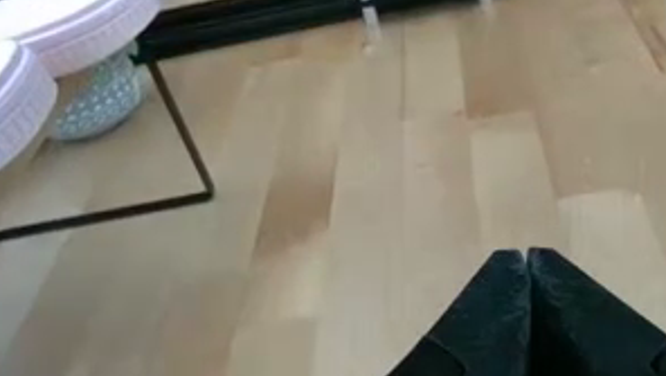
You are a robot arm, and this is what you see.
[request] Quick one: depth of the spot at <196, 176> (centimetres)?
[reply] About 54.7 centimetres.
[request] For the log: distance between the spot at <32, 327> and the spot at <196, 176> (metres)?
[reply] They're about 0.143 metres apart.
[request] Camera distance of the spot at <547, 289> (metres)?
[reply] About 0.085 metres.
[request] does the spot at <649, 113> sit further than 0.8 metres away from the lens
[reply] No.
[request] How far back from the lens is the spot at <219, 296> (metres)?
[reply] The spot at <219, 296> sits about 0.441 metres away.
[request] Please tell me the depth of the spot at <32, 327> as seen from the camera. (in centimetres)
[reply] Somewhere near 47.0 centimetres.
